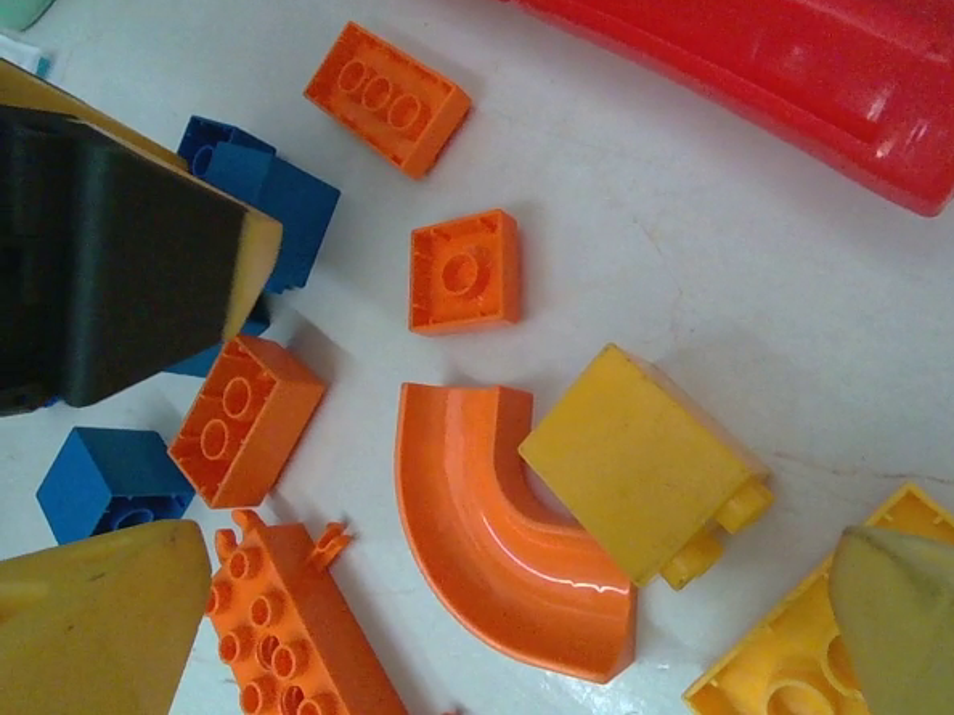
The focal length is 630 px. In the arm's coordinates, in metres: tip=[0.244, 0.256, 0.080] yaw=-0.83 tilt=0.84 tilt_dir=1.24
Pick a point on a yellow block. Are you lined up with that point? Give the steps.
Yellow block: at (635, 458)
Going straight down, the gripper lands at: (606, 538)
Gap right in the image ≈ 0.006 m
Gap up in the image ≈ 0.016 m
Image right, in the arm's axes = (cos(yaw), sin(yaw)) = (cos(-0.83), sin(-0.83)) = (0.675, -0.738)
Image up, in the arm's axes = (-sin(yaw), cos(yaw)) = (0.738, 0.675)
Move = gap right × image right + gap up × image up = 0.006 × (0.675, -0.738) + 0.016 × (0.738, 0.675) = (0.016, 0.006) m
Goal = tip + move = (0.244, 0.256) + (0.016, 0.006) = (0.260, 0.262) m
Length of the move = √(0.016² + 0.006²) = 0.017 m
Lined up (within 0.02 m)? 0.017 < 0.02, so yes
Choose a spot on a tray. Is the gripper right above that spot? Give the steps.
Tray: at (771, 40)
Going straight down, the gripper lands at: (606, 538)
Gap right in the image ≈ 0.040 m
Gap up in the image ≈ 0.094 m
Image right, in the arm's axes = (cos(yaw), sin(yaw)) = (cos(-0.83), sin(-0.83)) = (0.675, -0.738)
Image up, in the arm's axes = (-sin(yaw), cos(yaw)) = (0.738, 0.675)
Move = gap right × image right + gap up × image up = 0.040 × (0.675, -0.738) + 0.094 × (0.738, 0.675) = (0.096, 0.034) m
Goal = tip + move = (0.244, 0.256) + (0.096, 0.034) = (0.340, 0.290) m
Length of the move = √(0.096² + 0.034²) = 0.102 m
Lined up (within 0.02 m)? 0.102 ≥ 0.02, so no
